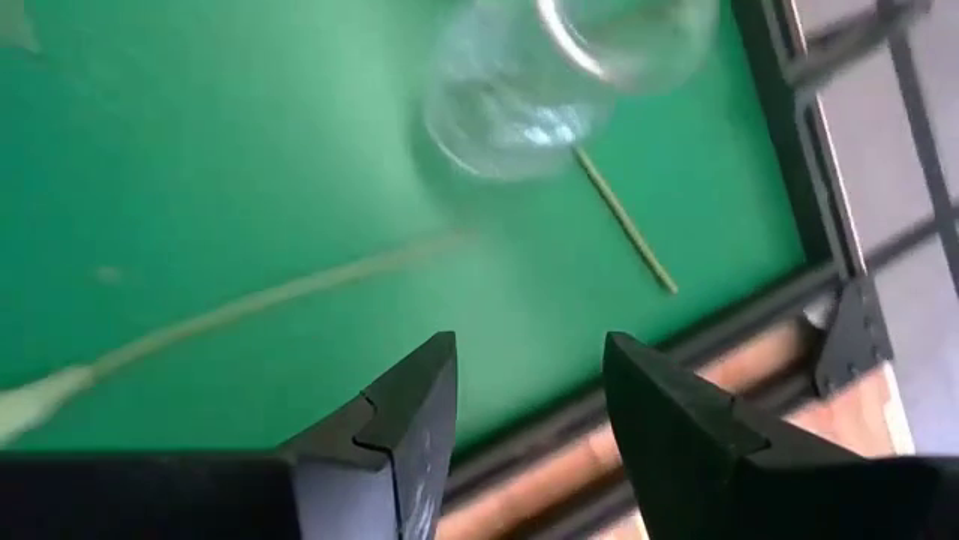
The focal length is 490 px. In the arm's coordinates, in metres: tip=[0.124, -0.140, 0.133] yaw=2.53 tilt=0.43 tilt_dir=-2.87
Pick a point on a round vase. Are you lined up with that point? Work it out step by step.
Round vase: pixel (600, 62)
Going straight down, the gripper lands at: (432, 302)
Offset right in the picture ≈ 0.088 m
Offset up in the picture ≈ 0.125 m
Picture right, in the arm's axes = (cos(yaw), sin(yaw)) = (cos(2.53), sin(2.53)) = (-0.819, 0.574)
Picture up, in the arm's axes = (-sin(yaw), cos(yaw)) = (-0.574, -0.819)
Move = offset right × picture right + offset up × picture up = 0.088 × (-0.819, 0.574) + 0.125 × (-0.574, -0.819) = (-0.144, -0.052) m
New position = tip + move = (0.124, -0.140) + (-0.144, -0.052) = (-0.020, -0.192) m
Length of the move = √((-0.144)² + (-0.052)²) = 0.153 m
Lined up (within 0.02 m)? 0.153 ≥ 0.02, so no
